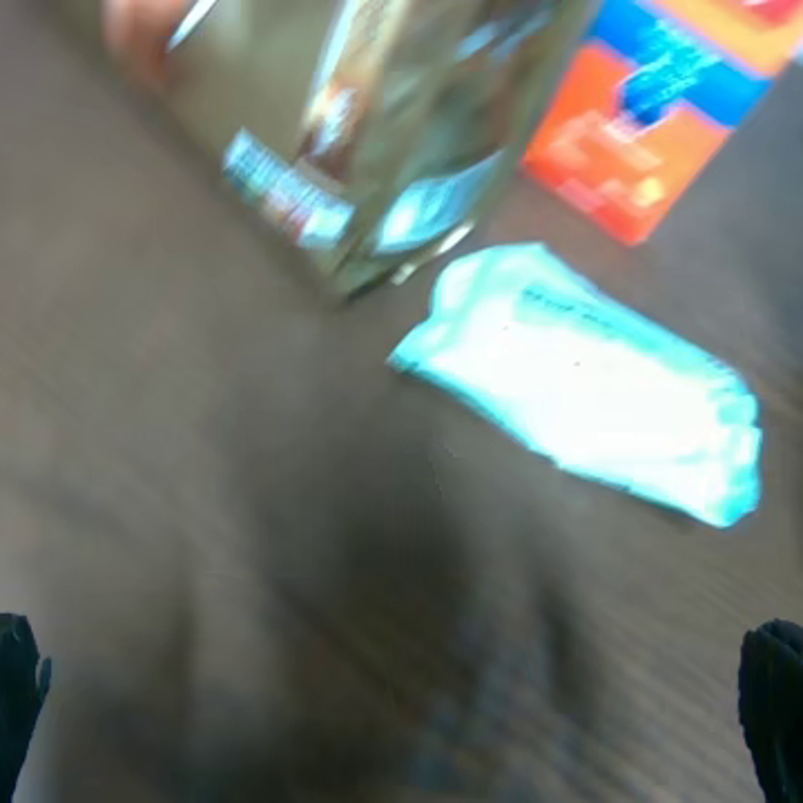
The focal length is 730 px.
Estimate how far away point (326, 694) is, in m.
0.19
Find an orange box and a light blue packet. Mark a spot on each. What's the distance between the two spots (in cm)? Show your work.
Orange box: at (679, 63), depth ≈ 27.5 cm
Light blue packet: at (598, 389), depth ≈ 23.7 cm
Gap across the image ≈ 13.2 cm
Depth gap = 27.5 − 23.7 = 3.8 cm
Distance = √(gap across the image² + depth gap²) = √(13.2² + 3.8²) = 13.7 cm
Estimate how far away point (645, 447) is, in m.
0.24
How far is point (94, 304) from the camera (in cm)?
23.3
